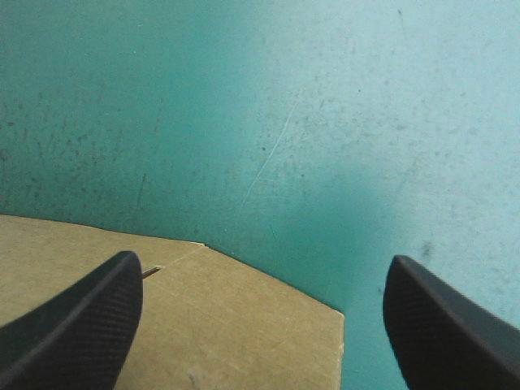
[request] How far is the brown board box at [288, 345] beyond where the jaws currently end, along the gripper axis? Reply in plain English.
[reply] 4.6 cm forward.
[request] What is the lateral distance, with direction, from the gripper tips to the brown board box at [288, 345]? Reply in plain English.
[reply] It's 1.2 cm right.
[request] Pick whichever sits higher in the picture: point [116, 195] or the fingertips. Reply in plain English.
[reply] Point [116, 195] is higher in the picture.
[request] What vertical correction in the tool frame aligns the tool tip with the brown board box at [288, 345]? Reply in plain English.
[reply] Roughly 6.8 cm down.
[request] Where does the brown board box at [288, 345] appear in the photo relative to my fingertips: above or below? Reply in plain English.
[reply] In the photo, the brown board box at [288, 345] is below the fingertips.
